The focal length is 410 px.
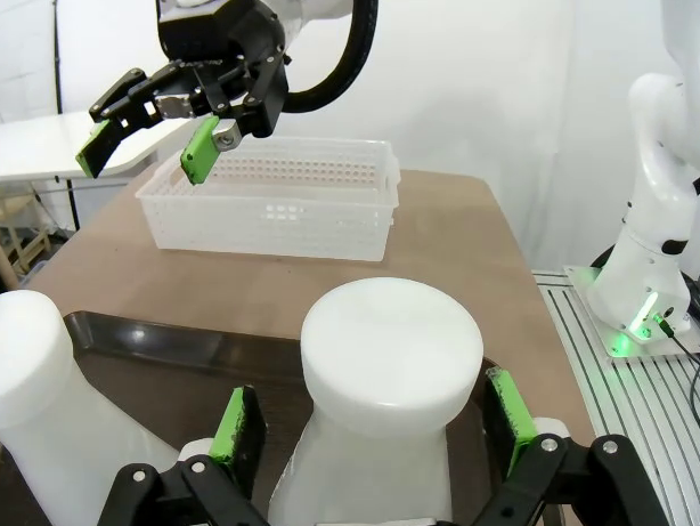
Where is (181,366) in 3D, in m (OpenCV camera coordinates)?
(-0.135, 0.083, 0.306)

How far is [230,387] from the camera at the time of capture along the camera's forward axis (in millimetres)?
295

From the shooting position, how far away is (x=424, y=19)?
1.062 meters

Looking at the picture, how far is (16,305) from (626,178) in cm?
156.2

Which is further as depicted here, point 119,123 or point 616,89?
point 616,89

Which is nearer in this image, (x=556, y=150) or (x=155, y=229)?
(x=155, y=229)

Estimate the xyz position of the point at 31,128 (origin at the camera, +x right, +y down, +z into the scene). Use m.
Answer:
(-1.095, -0.469, 1.067)

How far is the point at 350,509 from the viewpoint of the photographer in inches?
4.62

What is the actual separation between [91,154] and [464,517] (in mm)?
335

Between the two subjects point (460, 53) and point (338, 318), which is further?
point (460, 53)

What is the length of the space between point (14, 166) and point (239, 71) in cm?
90.4

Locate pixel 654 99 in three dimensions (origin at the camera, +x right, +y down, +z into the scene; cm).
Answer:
(43.4, -23.6, 44.4)

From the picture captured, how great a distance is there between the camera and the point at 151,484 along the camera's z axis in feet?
0.272

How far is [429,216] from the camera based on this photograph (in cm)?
53.8

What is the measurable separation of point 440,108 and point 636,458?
126.6cm

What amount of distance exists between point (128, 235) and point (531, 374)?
0.474m

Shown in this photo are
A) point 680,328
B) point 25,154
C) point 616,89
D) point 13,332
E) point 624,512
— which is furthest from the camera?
point 616,89

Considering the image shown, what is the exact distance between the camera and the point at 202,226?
1.365ft

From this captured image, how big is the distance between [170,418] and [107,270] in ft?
0.757

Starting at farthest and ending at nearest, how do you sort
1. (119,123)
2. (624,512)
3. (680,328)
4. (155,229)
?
(680,328) > (155,229) > (119,123) > (624,512)

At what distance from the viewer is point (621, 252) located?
21.75 inches

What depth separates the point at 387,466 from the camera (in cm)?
11.0

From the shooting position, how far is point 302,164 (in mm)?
561
